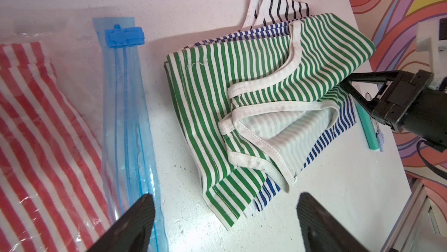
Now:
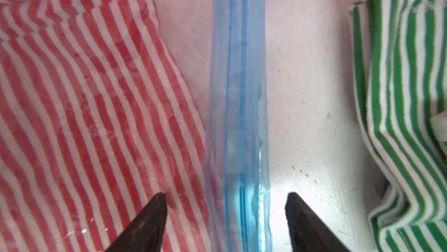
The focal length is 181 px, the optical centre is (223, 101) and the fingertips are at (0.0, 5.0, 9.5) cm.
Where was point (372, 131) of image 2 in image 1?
[187, 136]
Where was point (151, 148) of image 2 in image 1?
[54, 174]
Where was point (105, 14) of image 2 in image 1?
[5, 76]
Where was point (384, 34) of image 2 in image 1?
[178, 80]
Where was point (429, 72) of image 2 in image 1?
[210, 97]
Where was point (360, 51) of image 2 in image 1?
[172, 88]
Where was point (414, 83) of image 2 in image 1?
[205, 104]
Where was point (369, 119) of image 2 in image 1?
[184, 129]
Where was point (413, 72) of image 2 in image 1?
[202, 98]
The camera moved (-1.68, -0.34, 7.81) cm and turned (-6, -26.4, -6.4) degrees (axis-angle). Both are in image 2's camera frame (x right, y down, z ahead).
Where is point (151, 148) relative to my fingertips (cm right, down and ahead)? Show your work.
Same point in image 1: (54, 174)
Lens distortion: small, but non-square pixels can throw off triangulation
Estimated depth ~ 12.0 cm
Right of the camera ~ -4.8 cm
Down from the camera ~ 2.9 cm
Offset = (right, down, depth) - fingertips = (-4.8, 2.9, 12.0) - (0.0, 5.0, 9.5) = (-4.8, -2.1, 2.5) cm
Between the fingers? no
